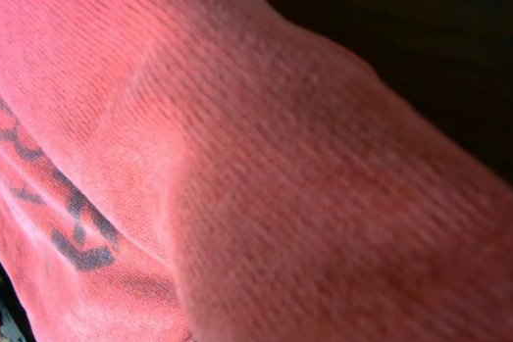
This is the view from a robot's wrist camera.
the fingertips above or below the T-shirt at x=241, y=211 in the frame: below
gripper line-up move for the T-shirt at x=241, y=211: left 9mm; up 31mm
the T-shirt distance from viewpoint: 78mm
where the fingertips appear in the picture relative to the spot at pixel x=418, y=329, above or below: above
